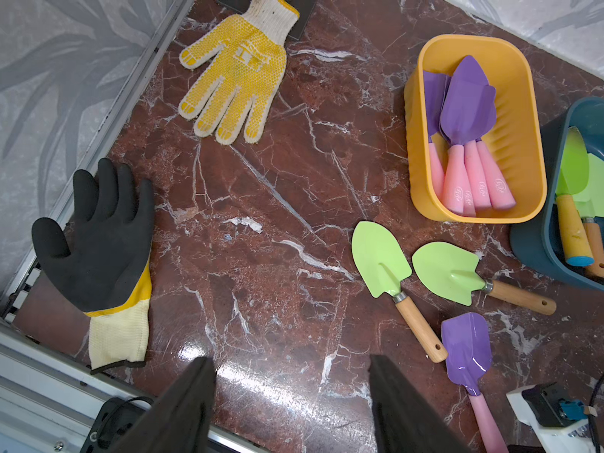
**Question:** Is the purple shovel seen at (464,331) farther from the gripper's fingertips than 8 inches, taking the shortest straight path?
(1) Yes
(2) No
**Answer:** 1

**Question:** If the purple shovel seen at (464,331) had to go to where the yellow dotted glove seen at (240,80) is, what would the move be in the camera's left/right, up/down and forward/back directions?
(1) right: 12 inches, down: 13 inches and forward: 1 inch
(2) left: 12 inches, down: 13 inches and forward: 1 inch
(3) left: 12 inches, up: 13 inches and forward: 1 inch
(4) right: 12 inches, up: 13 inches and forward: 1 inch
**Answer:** 3

